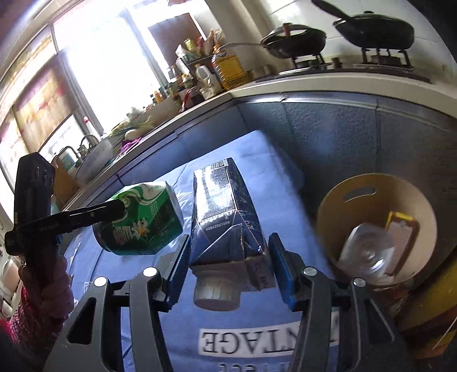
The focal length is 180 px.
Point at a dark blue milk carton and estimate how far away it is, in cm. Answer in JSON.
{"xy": [229, 262], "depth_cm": 8.5}
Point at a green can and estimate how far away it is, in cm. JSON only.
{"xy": [122, 240], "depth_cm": 15.6}
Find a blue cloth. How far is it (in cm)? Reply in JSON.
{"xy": [254, 337], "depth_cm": 14.0}
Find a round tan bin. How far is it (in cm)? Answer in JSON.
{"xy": [364, 198], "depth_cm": 27.8}
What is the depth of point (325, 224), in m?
0.261
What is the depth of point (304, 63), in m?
0.570
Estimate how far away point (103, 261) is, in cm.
36.3
